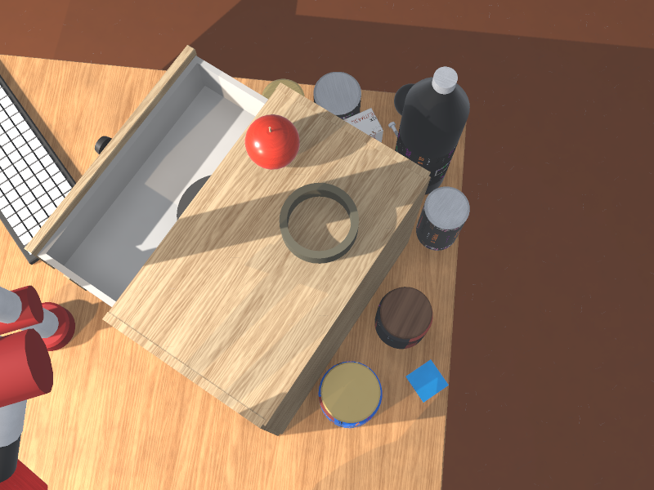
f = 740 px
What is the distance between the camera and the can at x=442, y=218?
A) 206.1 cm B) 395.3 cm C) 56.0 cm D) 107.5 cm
D
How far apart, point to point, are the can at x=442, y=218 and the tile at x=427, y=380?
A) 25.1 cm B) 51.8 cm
A
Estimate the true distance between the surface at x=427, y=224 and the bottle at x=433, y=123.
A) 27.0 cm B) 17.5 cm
B
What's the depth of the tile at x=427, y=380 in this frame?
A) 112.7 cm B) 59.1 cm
A
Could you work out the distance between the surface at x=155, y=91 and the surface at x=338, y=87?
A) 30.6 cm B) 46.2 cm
A
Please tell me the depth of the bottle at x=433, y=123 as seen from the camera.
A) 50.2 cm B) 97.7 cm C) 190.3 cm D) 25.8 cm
B
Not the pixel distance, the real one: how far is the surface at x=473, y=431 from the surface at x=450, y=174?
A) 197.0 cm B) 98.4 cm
B
